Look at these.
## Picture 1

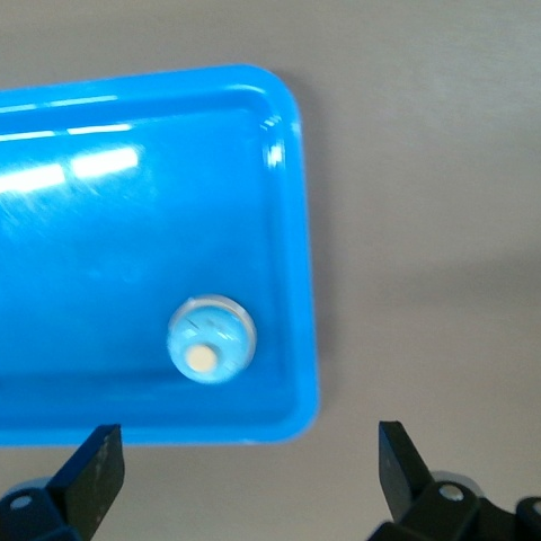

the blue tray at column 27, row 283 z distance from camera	33.9 cm
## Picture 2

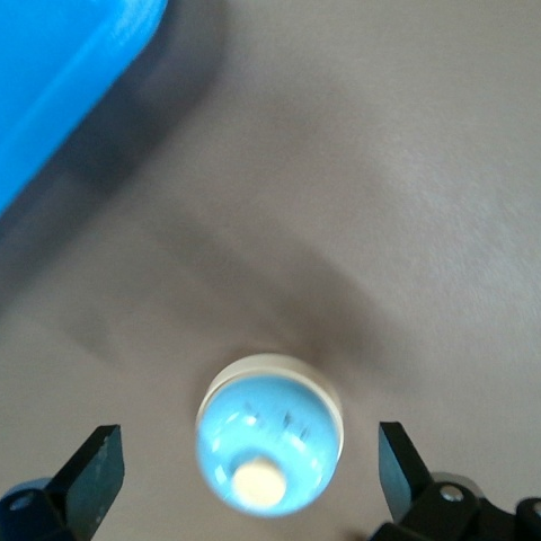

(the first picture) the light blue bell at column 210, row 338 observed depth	29.8 cm
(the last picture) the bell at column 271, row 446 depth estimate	16.0 cm
